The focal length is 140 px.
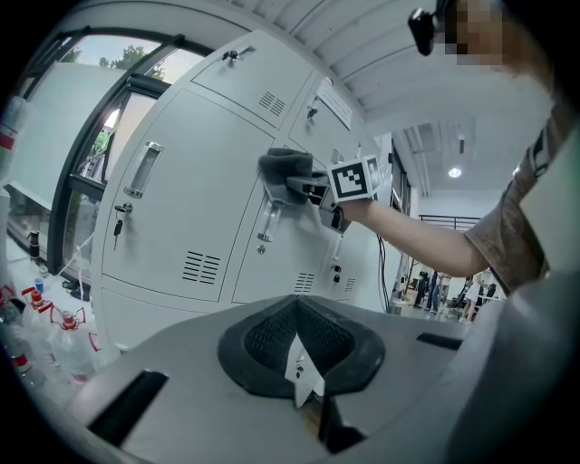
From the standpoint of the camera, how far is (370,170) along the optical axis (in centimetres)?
19.3

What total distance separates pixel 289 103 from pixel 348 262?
2.010ft

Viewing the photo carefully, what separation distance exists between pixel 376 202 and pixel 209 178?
33.4cm

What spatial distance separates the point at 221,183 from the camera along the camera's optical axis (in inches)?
10.15

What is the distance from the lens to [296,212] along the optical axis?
0.373 m

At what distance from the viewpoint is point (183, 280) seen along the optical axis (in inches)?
8.94

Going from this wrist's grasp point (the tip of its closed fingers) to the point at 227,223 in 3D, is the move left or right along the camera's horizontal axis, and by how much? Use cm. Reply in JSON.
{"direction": "left", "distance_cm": 14.5}

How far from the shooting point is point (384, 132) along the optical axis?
1.242 metres

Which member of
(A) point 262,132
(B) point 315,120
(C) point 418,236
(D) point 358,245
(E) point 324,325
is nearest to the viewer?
(E) point 324,325

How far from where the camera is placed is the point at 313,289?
43.4 centimetres

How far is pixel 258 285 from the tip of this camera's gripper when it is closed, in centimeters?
24.7

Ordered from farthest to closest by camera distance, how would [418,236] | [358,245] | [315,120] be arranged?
[358,245] > [315,120] > [418,236]

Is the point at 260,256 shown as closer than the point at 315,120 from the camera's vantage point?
Yes

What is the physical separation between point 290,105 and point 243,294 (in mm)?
546

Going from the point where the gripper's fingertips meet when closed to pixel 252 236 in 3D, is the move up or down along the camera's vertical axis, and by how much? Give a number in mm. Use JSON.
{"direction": "up", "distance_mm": 41}

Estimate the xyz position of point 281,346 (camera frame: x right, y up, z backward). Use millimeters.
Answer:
(-7, -82, -80)

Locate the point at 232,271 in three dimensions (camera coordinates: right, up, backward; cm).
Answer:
(-13.4, -9.2, -28.6)

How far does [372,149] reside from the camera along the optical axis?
24.93 inches

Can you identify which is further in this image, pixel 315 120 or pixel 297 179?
pixel 315 120

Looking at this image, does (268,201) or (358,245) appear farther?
(358,245)

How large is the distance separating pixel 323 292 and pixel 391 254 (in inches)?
23.90

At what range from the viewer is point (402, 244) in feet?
0.732

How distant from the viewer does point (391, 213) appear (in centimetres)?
22.6

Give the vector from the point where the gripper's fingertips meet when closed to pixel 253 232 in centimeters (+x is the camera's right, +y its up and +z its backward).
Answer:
(-9.7, 4.9, -19.8)

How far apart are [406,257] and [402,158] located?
3.816 meters

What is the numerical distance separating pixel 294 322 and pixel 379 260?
34.34 inches

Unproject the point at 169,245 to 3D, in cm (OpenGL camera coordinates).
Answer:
(-23.4, -2.8, -21.0)
